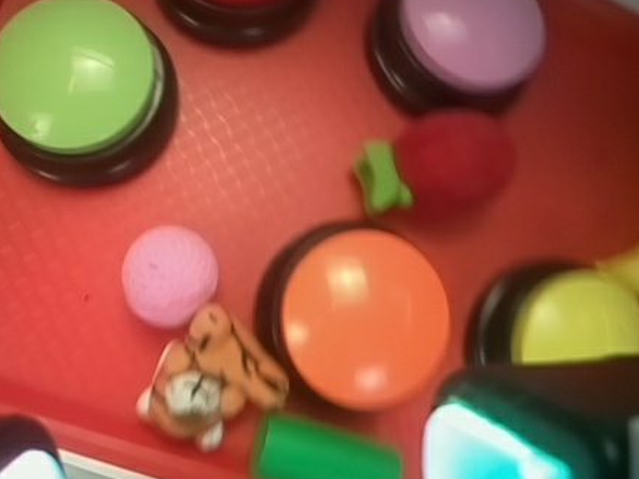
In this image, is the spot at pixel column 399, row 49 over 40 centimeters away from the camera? no
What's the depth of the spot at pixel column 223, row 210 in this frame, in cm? approx. 22.6 centimeters
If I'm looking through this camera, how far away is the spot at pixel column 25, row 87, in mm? approx. 187 millimeters
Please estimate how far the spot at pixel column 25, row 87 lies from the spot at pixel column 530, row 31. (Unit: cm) approx. 22.9 centimeters
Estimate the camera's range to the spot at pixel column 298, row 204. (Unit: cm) approx. 23.5 centimeters
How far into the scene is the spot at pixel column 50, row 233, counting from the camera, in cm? approx. 20.7 centimeters
